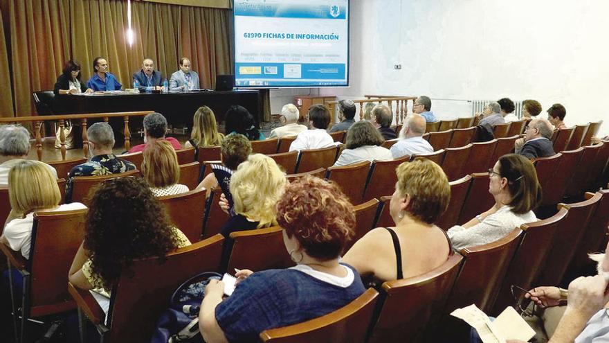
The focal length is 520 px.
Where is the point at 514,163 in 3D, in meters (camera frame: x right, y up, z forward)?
(1.00, 0.04, 2.46)

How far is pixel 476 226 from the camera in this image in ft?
7.85

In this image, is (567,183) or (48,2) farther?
(48,2)

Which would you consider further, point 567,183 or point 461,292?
point 567,183

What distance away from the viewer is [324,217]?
4.87ft

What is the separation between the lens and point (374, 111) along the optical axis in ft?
18.0

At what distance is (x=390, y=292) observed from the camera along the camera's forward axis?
148cm

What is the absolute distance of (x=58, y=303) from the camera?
8.08 feet

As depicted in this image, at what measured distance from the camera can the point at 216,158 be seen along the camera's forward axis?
454 centimetres

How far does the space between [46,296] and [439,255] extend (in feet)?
5.94

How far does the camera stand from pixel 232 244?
203 cm

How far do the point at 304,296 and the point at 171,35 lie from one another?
10029mm

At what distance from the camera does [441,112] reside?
10039mm

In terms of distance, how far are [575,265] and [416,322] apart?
1.73 meters

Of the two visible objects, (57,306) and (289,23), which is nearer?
(57,306)

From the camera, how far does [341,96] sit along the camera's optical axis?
12.2 meters

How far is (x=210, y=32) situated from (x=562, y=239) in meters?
9.82

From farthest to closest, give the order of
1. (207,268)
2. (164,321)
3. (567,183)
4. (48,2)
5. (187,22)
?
1. (187,22)
2. (48,2)
3. (567,183)
4. (207,268)
5. (164,321)

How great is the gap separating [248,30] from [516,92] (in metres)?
5.04

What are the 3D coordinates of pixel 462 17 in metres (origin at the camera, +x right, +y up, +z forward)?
(2.90, 2.82, 9.48)

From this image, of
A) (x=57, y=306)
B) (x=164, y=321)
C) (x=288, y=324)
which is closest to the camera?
(x=288, y=324)

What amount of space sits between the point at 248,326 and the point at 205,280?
49 centimetres

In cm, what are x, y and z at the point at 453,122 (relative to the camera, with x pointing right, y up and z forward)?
(202, 67, 700)
